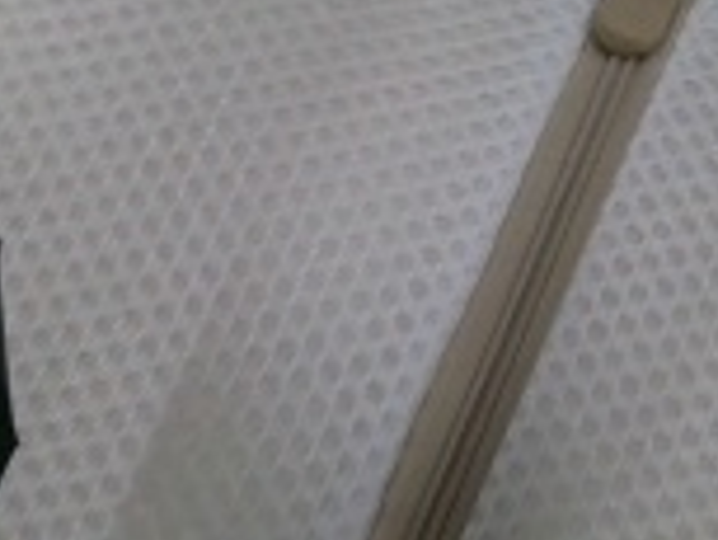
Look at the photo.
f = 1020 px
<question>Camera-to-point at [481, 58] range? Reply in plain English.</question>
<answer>The depth is 15.9 centimeters.</answer>
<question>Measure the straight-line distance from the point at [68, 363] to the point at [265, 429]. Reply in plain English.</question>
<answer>About 2.9 centimeters, straight-line.</answer>
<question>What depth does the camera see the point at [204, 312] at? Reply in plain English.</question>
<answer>14.3 centimeters from the camera.</answer>
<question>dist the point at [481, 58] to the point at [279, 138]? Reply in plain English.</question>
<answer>Looks like 3.4 centimeters.</answer>
